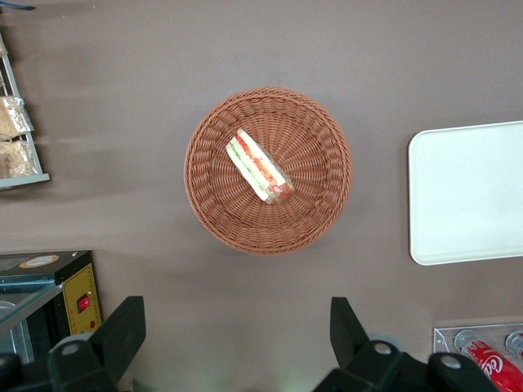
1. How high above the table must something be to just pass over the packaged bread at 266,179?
~130 mm
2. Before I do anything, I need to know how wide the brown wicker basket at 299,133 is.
~291 mm
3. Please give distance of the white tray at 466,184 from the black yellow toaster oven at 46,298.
~765 mm
